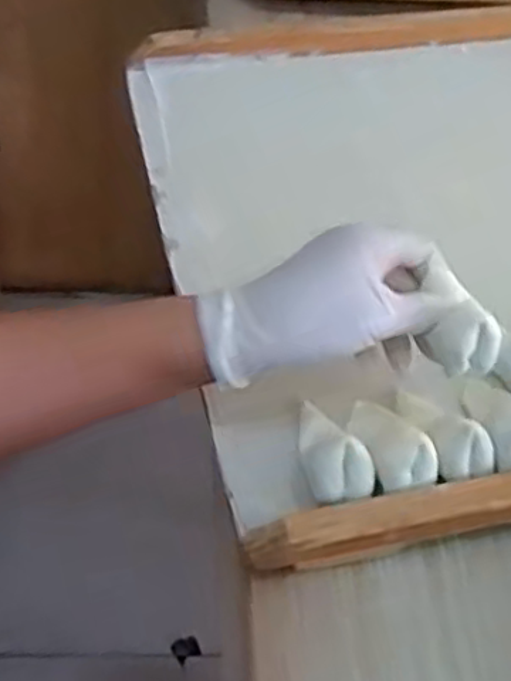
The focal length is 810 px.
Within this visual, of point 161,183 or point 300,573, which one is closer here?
point 300,573

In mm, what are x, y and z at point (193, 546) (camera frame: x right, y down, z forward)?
(-90, 289, 1183)

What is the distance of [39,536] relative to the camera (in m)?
1.187

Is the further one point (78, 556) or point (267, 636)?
point (78, 556)

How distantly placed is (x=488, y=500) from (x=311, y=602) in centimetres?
10.3

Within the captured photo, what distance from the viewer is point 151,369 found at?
41.0 centimetres

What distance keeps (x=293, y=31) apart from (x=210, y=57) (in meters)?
0.070

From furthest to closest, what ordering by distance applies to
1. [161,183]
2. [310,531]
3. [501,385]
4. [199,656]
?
[199,656] → [161,183] → [501,385] → [310,531]

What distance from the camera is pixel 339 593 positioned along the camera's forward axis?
0.435 metres

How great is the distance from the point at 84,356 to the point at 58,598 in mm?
849

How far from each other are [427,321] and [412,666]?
16.7 centimetres

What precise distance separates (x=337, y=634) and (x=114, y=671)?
30.82 inches

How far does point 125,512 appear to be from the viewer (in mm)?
1207

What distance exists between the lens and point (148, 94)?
0.600m

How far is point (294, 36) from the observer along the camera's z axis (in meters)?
0.633

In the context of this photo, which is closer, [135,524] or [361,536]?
[361,536]

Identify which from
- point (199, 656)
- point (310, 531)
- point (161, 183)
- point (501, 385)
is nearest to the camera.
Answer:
point (310, 531)

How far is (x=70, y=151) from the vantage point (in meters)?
1.108

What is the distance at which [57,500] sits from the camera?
121.1 cm

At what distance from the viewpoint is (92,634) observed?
1139 mm

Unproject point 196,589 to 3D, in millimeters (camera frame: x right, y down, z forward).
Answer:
(-84, 341, 1165)

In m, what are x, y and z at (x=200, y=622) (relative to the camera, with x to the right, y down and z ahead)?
(-0.078, 0.381, 1.153)

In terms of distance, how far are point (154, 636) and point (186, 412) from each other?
12.24 inches
